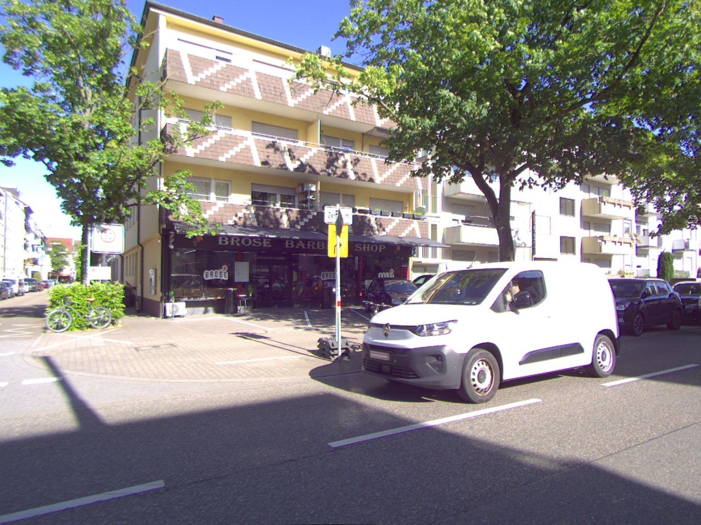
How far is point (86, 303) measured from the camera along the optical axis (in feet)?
43.7

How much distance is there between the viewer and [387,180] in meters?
21.8

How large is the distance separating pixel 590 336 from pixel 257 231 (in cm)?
1285

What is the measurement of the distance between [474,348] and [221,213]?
45.6 feet

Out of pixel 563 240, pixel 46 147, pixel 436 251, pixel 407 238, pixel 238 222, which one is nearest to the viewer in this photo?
pixel 46 147

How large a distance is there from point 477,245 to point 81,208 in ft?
71.0

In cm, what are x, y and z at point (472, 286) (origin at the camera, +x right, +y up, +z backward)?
(214, -40, -770)

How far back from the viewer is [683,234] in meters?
44.1

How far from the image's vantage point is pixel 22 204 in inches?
2984

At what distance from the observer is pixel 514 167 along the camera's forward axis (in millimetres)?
11739

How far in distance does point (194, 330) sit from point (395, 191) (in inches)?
580

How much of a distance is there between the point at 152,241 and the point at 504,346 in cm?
1659

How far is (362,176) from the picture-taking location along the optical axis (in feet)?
68.7

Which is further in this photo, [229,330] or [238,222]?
[238,222]

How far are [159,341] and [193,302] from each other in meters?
8.14

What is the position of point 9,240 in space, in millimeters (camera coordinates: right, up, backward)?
(-51823, 3165, -63501)

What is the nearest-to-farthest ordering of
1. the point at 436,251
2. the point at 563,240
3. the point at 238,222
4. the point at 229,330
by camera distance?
1. the point at 229,330
2. the point at 238,222
3. the point at 436,251
4. the point at 563,240

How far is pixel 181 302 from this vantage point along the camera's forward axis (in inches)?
679

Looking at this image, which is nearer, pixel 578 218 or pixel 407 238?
pixel 407 238

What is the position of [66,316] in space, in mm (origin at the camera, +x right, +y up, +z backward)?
(-8567, -1577, -12670)

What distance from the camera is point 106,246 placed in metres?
14.0

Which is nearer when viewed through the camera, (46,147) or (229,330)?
(229,330)

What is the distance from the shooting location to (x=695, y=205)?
19.5 m
